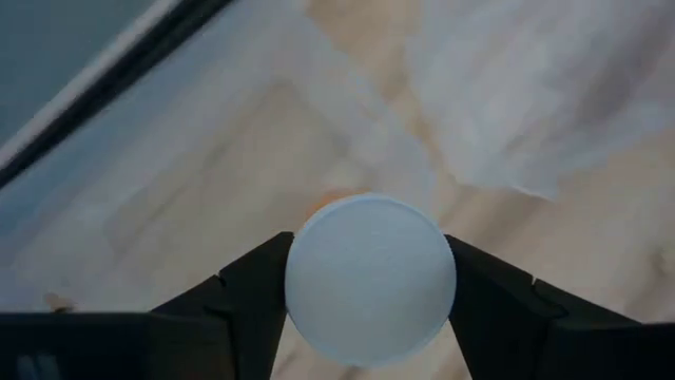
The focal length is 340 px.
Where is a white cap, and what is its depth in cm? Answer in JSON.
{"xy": [371, 274], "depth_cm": 8.6}
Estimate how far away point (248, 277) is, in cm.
7.4
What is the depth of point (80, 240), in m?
0.226
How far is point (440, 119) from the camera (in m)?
0.257
